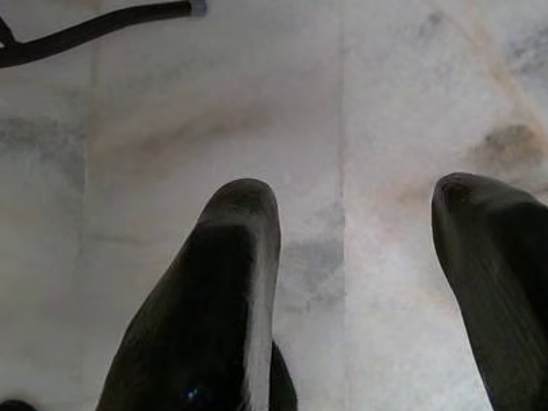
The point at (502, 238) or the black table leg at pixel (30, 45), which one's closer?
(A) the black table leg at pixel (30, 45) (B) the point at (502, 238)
B
